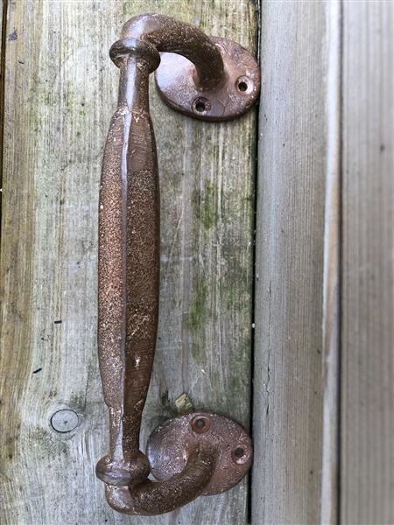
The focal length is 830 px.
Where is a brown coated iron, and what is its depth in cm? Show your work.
Location: (135, 267)
Endpoints: (152, 512), (163, 18)
Apparent size = √((163 - 152)² + (512 - 18)²) = 494 px
Actual size ≈ 21.9 cm
Depth = focal length × actual size / apparent size = 830 × 21.9 / 494 = 36.8 cm
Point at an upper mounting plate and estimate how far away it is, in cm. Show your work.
Location: (217, 97)
Endpoints: (157, 87), (259, 81)
Apparent size = √((259 - 157)² + (87 - 81)²) = 102 px
Actual size ≈ 5.3 cm
Depth = focal length × actual size / apparent size = 830 × 5.3 / 102 = 43.1 cm
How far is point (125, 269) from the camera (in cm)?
35.9
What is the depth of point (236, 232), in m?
0.43
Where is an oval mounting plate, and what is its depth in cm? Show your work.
Location: (189, 438)
Endpoints: (148, 442), (252, 453)
Apparent size = √((252 - 148)² + (453 - 442)²) = 105 px
Actual size ≈ 5.3 cm
Depth = focal length × actual size / apparent size = 830 × 5.3 / 105 = 41.9 cm
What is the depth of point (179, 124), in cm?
42.9
